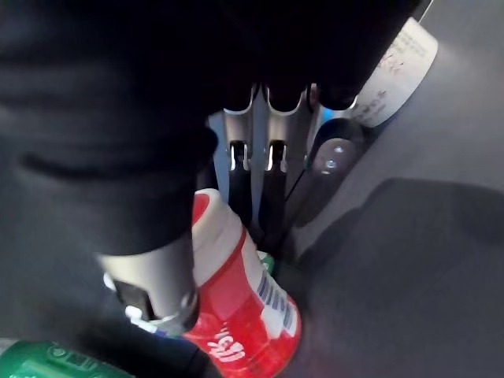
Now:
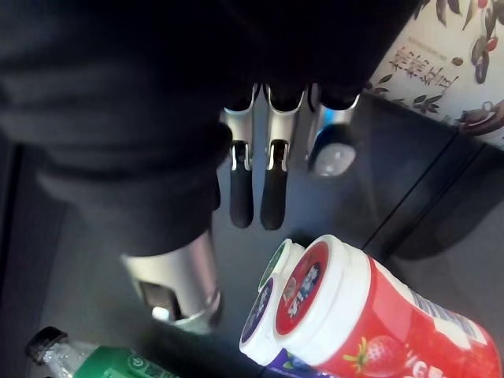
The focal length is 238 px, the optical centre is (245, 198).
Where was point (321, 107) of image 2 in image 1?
on the gripper
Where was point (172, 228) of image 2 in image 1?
on the gripper
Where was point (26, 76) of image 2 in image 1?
on the gripper
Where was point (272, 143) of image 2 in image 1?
on the gripper
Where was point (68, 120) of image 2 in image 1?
on the gripper
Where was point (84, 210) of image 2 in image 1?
on the gripper
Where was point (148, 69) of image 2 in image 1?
on the gripper
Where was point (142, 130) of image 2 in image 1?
on the gripper
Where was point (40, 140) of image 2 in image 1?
on the gripper
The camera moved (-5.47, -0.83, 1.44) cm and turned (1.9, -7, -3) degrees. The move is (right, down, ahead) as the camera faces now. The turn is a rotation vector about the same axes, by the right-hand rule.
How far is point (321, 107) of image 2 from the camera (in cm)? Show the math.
Same point in image 1: it moves with the camera, so can't triangulate
Depth: about 10.4 cm
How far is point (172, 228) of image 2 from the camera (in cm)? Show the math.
Same point in image 1: it moves with the camera, so can't triangulate
Depth: about 6.5 cm
